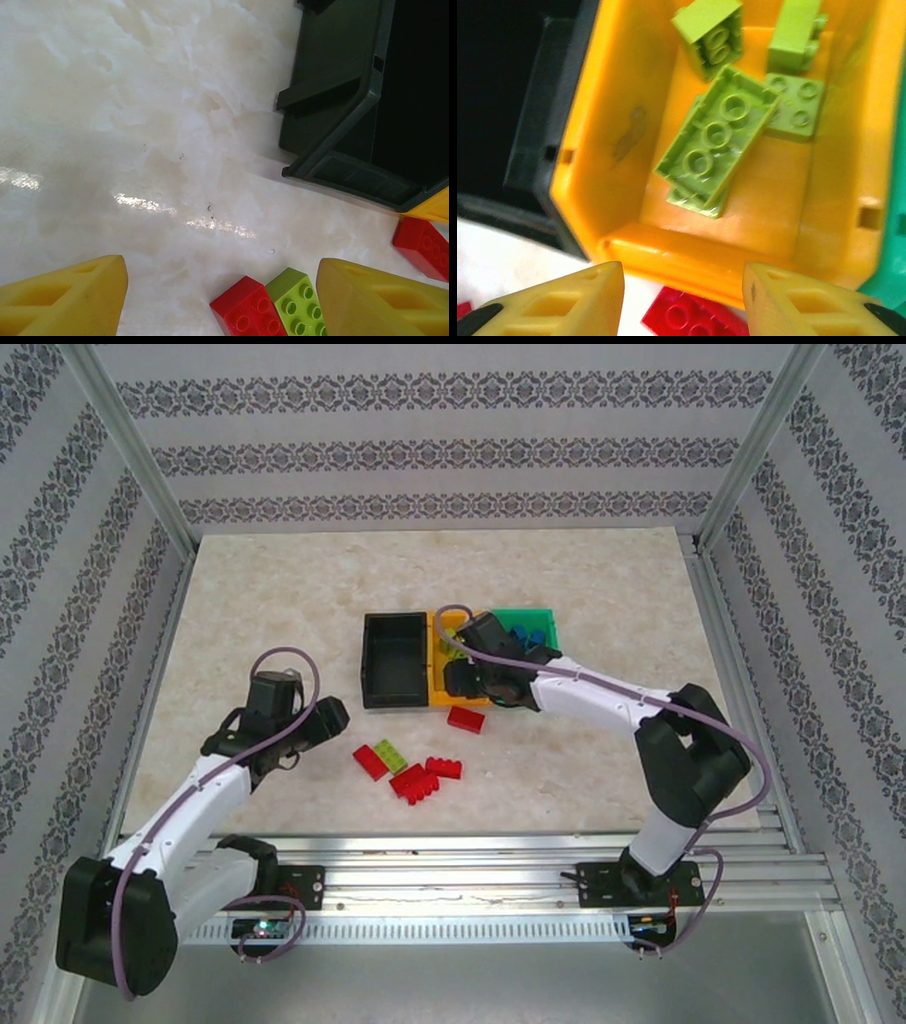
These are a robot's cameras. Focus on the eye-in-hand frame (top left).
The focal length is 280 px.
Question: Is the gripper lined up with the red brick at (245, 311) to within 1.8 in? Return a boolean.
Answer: False

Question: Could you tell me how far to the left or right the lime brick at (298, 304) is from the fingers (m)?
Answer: 0.050 m to the right or so.

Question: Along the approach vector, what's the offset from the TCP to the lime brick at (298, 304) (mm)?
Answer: 54 mm or so.

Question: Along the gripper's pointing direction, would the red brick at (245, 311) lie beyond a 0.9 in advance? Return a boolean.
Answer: True

